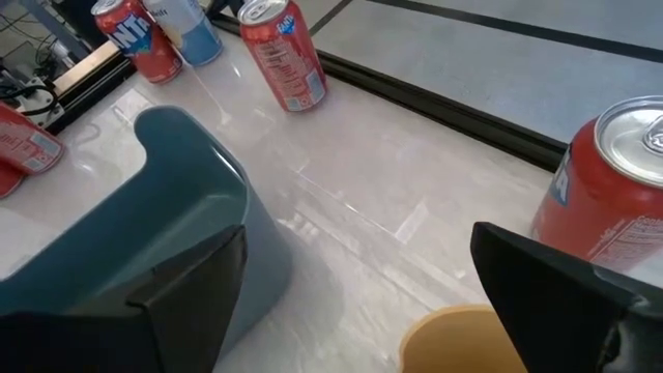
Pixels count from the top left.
Question: In this picture, the red can at (610, 192) is left of the gripper or right?
Answer: right

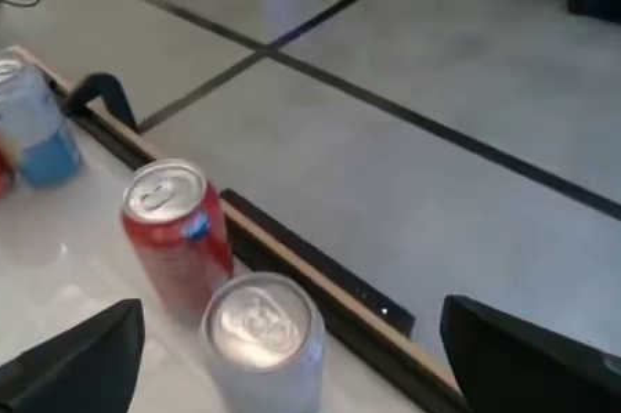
Question: In this picture, the red can at (176, 250) is left of the gripper or right?
Answer: left

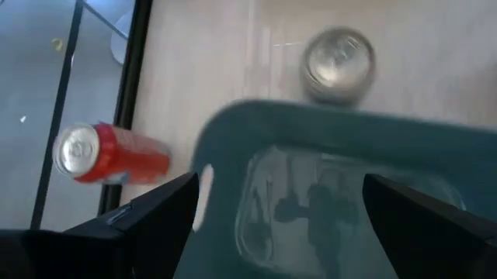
Question: In this picture, the blue-grey bin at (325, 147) is left of the gripper or right?
Answer: right

